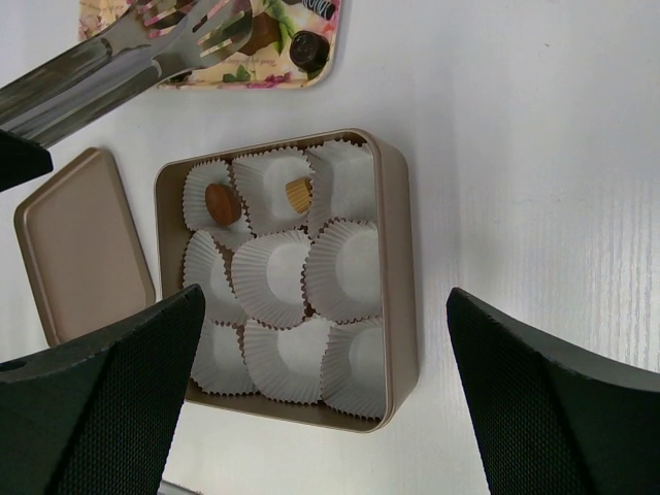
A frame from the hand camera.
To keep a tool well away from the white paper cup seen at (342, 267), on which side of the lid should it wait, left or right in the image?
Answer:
Left.
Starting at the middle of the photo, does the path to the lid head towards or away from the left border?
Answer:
Towards.
